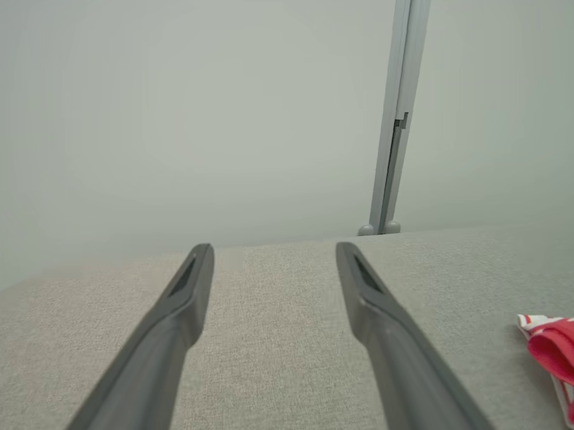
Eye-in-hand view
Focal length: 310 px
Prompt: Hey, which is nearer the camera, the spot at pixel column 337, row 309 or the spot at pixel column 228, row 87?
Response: spot at pixel column 337, row 309

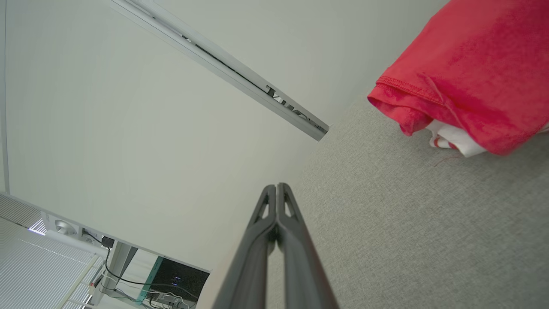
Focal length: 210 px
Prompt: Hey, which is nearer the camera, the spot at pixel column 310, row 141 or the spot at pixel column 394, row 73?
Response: spot at pixel column 394, row 73

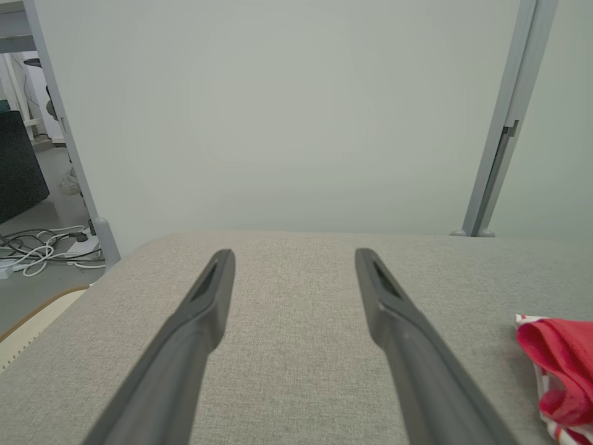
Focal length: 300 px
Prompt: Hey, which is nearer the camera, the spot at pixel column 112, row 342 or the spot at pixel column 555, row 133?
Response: spot at pixel column 112, row 342

